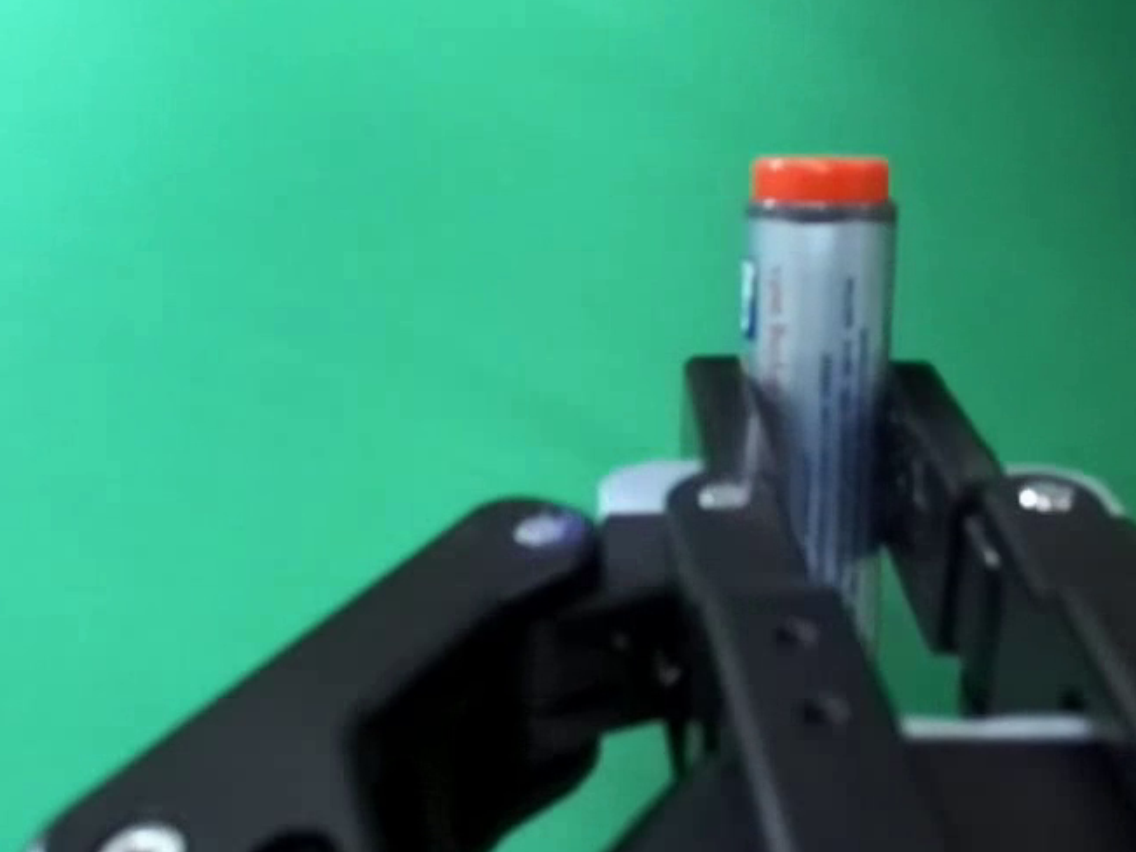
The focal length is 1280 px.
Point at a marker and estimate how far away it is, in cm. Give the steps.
Pixel: (817, 220)
Endpoints: (758, 392), (882, 397)
Span in the image = √((882 - 758)² + (397 - 392)²) = 124 px
Real span ≈ 1.5 cm
Depth = focal length × real span / span in the image = 1280 × 1.5 / 124 = 15.5 cm
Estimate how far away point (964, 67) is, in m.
0.35
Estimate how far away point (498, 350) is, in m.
0.32
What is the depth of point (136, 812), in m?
0.09
